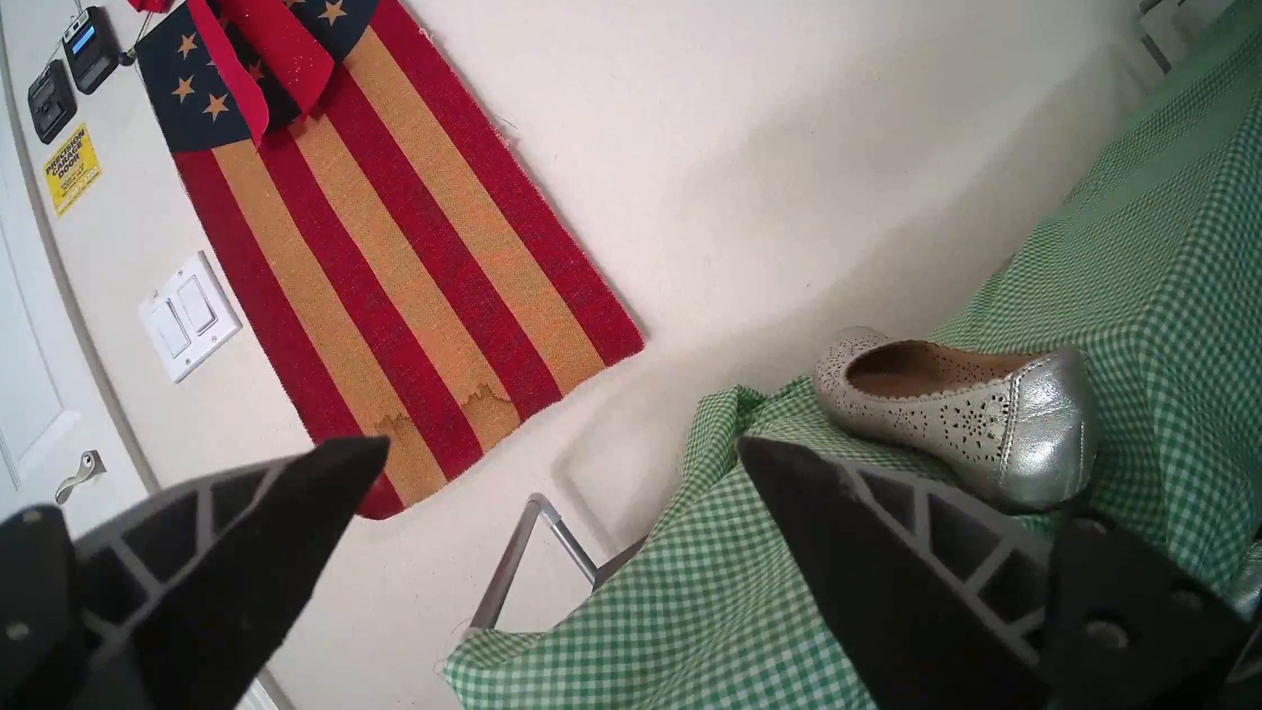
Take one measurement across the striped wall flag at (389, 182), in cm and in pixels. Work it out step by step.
True span ≈ 33.3 cm
Edges: (235, 291), (485, 116)
Span in the image = √((485 − 235)² + (291 − 116)²) = 305 px
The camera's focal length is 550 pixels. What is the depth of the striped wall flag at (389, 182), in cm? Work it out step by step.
Depth = focal length × true span / span in the image = 550 × 33.3 / 305 = 60.0 cm
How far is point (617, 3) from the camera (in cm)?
56.8
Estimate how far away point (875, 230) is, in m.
0.509
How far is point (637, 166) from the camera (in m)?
0.548
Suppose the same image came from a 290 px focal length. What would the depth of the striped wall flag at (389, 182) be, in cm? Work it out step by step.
Depth = focal length × true span / span in the image = 290 × 33.3 / 305 = 31.7 cm
